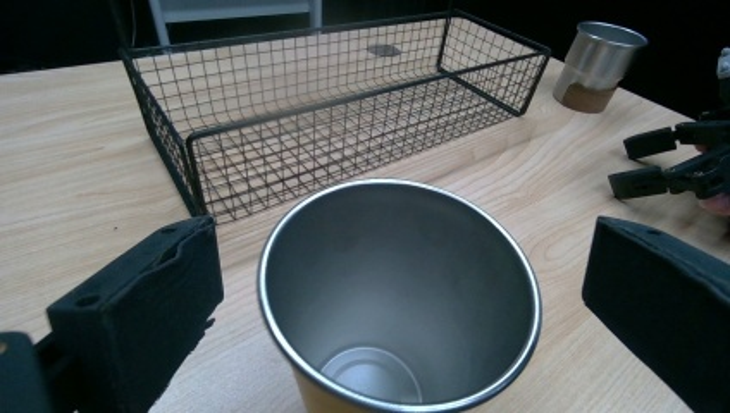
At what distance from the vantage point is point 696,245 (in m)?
0.304

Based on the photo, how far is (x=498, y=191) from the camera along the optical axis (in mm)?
330

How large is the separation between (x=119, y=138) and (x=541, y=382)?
0.375 metres

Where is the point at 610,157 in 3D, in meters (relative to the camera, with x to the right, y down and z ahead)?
(0.260, -0.053, 0.393)

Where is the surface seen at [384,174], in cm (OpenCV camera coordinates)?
(1.7, -2.9, 33.1)

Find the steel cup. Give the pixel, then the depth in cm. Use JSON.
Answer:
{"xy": [400, 291], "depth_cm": 17.6}

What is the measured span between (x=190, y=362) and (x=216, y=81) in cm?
33.0

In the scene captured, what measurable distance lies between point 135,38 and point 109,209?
190.8 centimetres

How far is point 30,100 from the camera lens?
0.357 metres

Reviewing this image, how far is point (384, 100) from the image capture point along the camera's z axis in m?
0.432

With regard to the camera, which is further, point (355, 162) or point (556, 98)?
point (556, 98)

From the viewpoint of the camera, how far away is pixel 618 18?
1080 mm

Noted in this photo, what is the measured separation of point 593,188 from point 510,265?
279 mm

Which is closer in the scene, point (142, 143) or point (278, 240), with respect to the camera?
point (278, 240)

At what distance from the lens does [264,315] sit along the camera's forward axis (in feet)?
0.321

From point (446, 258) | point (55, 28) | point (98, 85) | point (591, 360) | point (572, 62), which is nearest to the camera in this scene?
point (446, 258)

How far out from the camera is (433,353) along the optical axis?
174 millimetres

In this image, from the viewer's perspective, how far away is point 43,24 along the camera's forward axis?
4.544 feet
